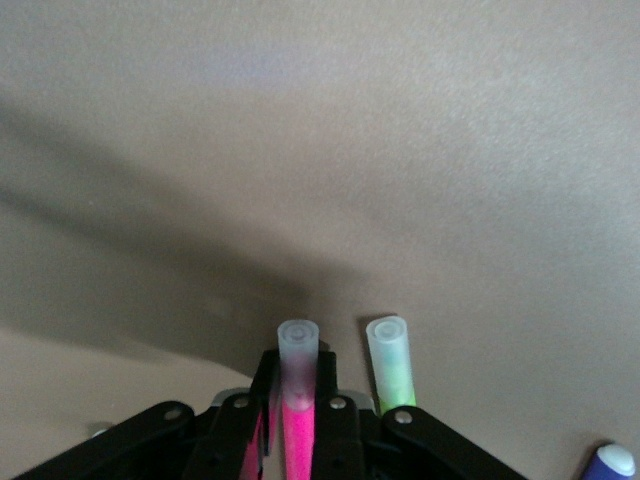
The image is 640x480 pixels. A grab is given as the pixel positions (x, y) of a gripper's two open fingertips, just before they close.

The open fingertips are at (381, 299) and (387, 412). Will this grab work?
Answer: Yes

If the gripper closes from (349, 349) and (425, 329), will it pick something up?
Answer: Yes

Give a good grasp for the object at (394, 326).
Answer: [[386, 424], [393, 281]]

